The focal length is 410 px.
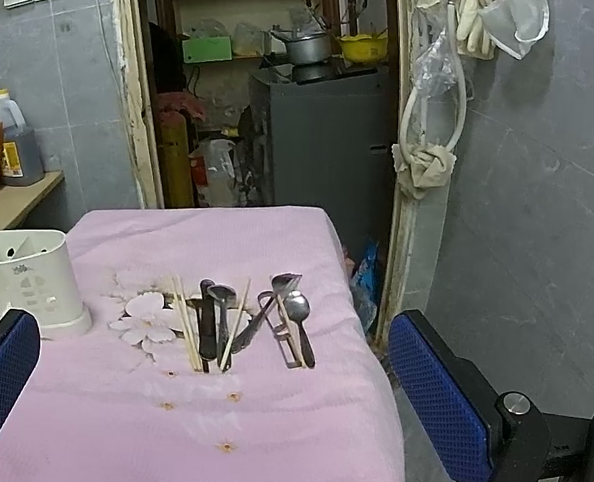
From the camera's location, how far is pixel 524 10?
21.76 inches

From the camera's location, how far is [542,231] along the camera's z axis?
0.72m

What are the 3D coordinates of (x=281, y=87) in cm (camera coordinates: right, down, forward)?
(-3.8, -49.4, 127.8)

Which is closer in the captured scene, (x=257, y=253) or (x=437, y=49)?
(x=257, y=253)

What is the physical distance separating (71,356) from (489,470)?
47.3 cm

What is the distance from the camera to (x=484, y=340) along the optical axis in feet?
3.15

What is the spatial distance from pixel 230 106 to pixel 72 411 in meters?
1.94

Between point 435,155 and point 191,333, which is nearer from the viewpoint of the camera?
point 191,333

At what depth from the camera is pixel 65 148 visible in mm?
925

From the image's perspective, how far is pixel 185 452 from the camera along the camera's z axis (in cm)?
32.7

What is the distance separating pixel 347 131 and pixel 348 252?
1.607ft

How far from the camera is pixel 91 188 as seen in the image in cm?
99.1

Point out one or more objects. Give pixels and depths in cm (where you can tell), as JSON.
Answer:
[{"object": "tiled wall", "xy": [577, 146]}, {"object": "metal spoon", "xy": [300, 313], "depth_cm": 51.4}]

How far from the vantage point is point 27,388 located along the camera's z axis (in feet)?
1.20

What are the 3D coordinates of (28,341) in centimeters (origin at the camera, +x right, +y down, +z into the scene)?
(-6.9, 2.9, 9.0)

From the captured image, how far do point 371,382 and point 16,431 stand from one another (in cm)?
37.0

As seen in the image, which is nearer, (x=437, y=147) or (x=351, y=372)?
(x=351, y=372)

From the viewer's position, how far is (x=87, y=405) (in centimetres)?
35.9
